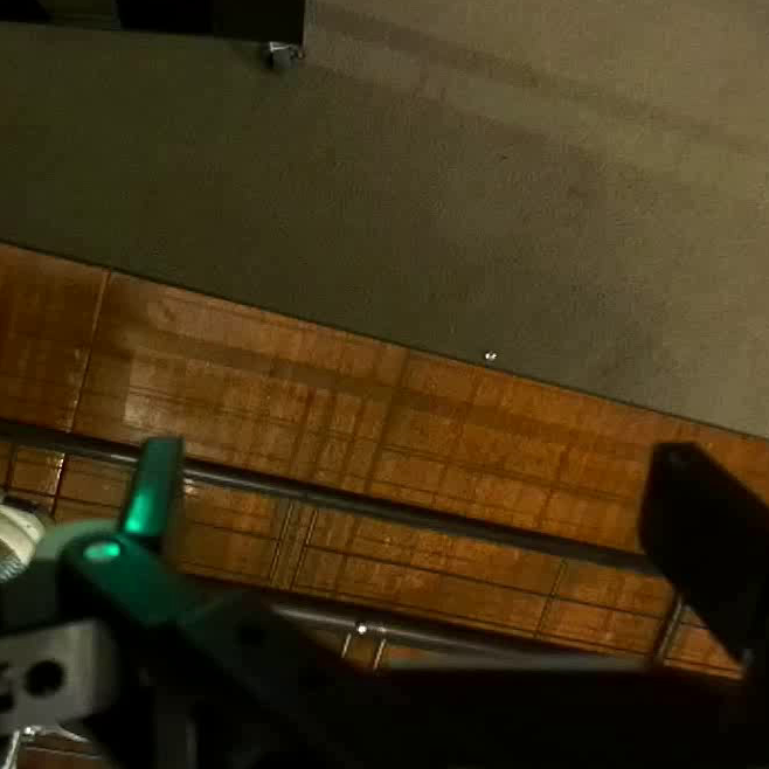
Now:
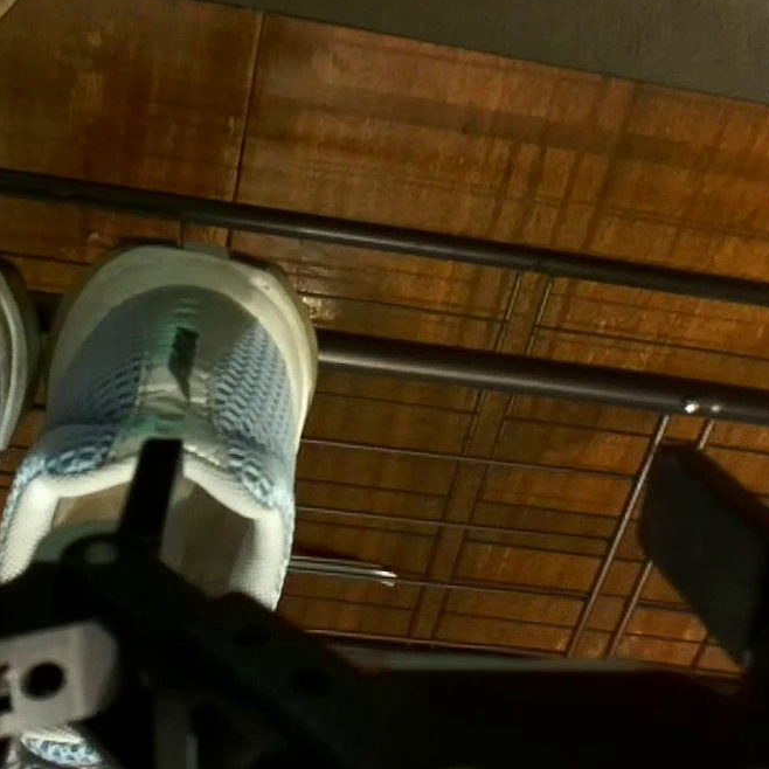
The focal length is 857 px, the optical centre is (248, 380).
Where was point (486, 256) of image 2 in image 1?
[263, 486]
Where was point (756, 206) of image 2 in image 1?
[505, 451]
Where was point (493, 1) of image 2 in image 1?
[346, 244]
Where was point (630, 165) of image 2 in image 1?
[404, 412]
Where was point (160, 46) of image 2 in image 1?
[21, 289]
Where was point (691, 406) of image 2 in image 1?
[362, 627]
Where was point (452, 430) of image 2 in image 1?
hidden
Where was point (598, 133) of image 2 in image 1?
[379, 385]
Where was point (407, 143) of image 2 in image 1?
[224, 380]
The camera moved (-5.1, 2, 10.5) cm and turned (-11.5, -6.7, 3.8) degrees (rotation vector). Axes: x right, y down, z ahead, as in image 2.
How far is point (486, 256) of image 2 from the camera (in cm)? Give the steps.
Same point in image 1: (263, 486)
Lens distortion: small
With the camera's turn undone = (263, 486) rotated by (11.5, 6.7, -3.8) degrees = (365, 309)
Disparity in x = 365 - 486 = -121 px
Pixels from centre = 365 - 248 = 117 px
Depth = (focal length * move right - pixels from centre * move ahead) / disparity = (857 * (-5.1) - 117 * 10.5) / (-121) = (-4370.7 - 1228.5) / (-121) = -5599.2 / (-121) = 46.3 cm
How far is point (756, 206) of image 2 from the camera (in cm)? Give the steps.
Same point in image 1: (505, 451)
Lens distortion: small
With the camera's turn undone = (505, 451) rotated by (11.5, 6.7, -3.8) degrees = (619, 256)
Disparity in x = 619 - 756 = -137 px
Pixels from centre = 619 - 248 = 371 px
Depth = (focal length * move right - pixels from centre * move ahead) / disparity = (857 * (-5.1) - 371 * 10.5) / (-137) = (-4370.7 - 3895.5) / (-137) = -8266.2 / (-137) = 60.3 cm
